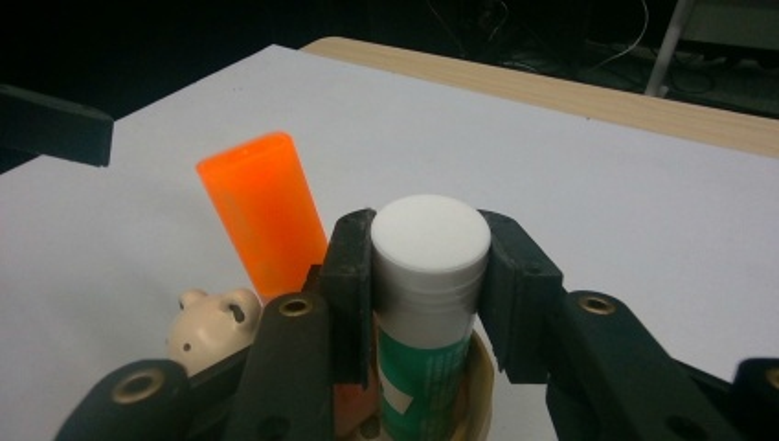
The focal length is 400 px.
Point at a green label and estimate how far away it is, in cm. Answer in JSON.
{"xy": [419, 372], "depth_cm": 9.7}
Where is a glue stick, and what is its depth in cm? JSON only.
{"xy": [429, 230], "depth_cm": 9.0}
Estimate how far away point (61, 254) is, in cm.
27.1
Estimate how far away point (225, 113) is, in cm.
39.6
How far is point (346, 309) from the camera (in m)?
0.07
